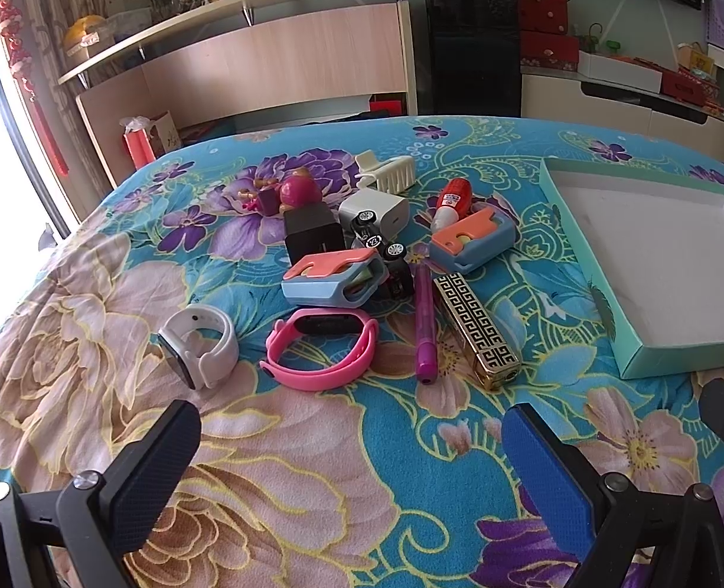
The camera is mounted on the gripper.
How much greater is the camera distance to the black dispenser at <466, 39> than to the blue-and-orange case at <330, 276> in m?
0.816 meters

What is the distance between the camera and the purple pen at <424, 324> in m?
0.196 meters

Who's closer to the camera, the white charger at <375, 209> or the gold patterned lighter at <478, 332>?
the gold patterned lighter

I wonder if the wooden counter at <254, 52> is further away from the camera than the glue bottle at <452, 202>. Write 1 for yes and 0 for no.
1

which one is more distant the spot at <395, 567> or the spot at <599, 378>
the spot at <599, 378>

